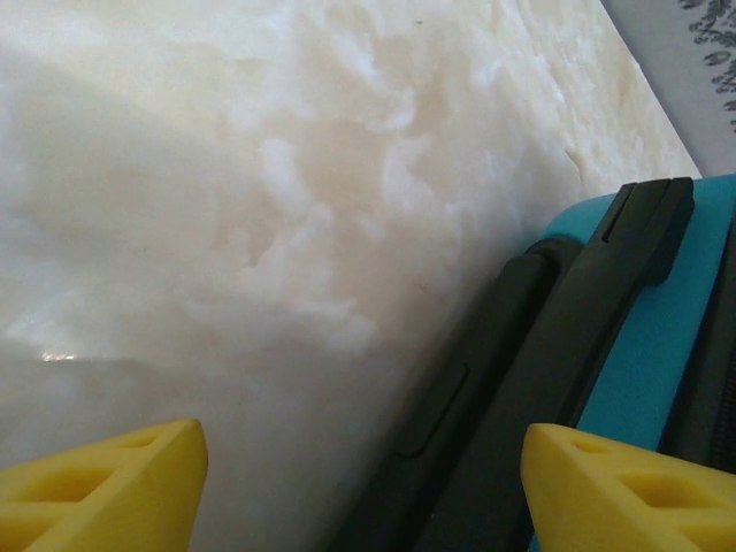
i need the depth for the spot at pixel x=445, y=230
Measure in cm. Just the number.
19.4
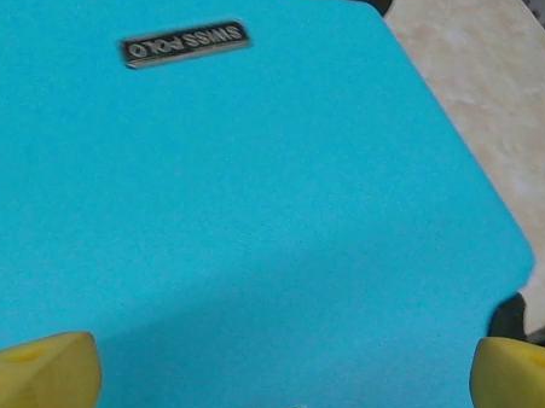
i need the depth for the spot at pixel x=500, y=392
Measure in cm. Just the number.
8.4
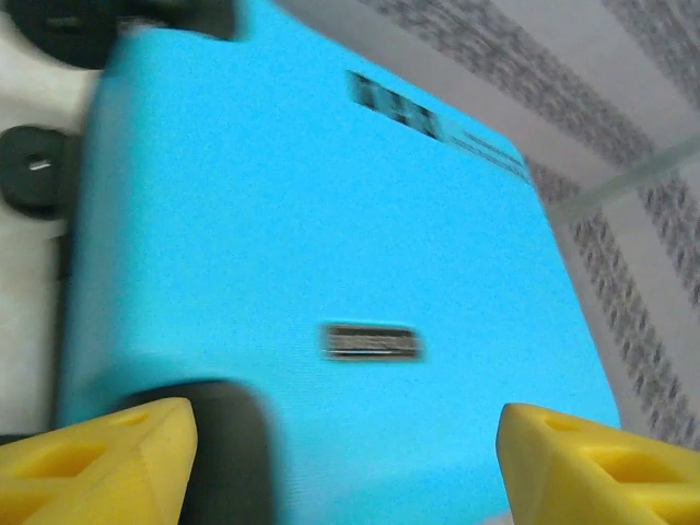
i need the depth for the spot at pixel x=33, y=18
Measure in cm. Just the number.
21.6
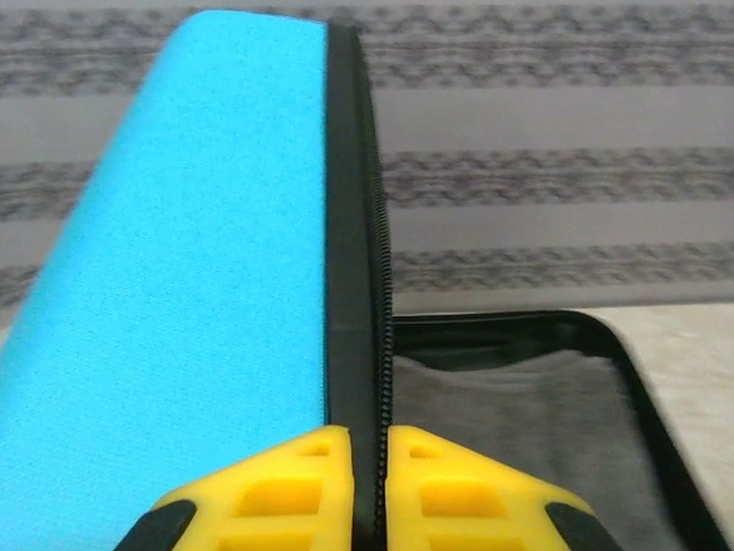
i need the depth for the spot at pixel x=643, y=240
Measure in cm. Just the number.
58.6
